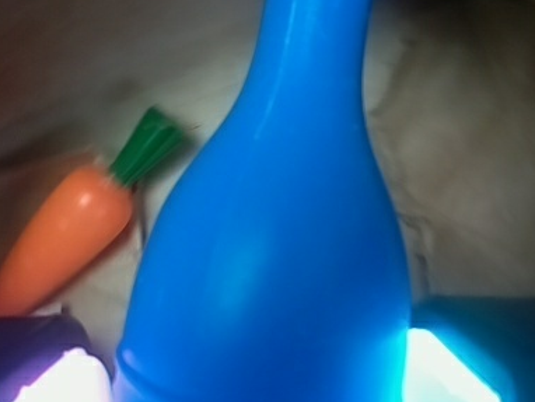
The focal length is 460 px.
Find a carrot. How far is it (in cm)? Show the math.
Pixel: (88, 209)
Opposite edges: (50, 196), (106, 247)
Apparent size = sqrt((106 - 50)^2 + (247 - 196)^2) = 76 px
Physical size ≈ 2.9 cm
Depth = focal length * physical size / apparent size = 460 * 2.9 / 76 = 17.6 cm
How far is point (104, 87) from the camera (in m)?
0.19
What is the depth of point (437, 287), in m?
0.17
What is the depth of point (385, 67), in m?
0.18
